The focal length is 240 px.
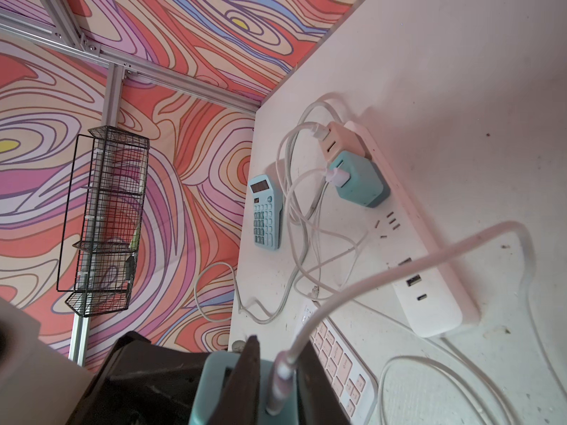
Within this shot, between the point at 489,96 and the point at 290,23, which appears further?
the point at 290,23

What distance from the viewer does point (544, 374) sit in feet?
0.473

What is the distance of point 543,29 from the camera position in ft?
0.537

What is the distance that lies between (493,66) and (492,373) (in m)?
0.212

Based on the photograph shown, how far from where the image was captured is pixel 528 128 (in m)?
0.164

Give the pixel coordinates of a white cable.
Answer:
(393, 272)

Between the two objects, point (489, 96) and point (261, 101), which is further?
point (261, 101)

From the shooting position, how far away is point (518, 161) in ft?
0.546

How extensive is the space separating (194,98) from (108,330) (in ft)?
2.109

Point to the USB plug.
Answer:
(279, 383)

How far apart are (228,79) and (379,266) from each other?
612 mm

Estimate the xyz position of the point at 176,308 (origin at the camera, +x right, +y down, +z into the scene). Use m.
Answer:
(-0.318, 0.265, 0.698)

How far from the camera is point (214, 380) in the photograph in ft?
0.306

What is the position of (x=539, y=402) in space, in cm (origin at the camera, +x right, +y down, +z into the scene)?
(15.3, 10.6, 14.4)

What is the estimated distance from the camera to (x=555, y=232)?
14.7 centimetres

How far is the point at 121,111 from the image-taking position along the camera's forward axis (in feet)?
2.036

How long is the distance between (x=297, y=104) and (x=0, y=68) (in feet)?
2.187

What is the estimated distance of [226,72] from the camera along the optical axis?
0.622 m

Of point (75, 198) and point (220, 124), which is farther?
point (220, 124)
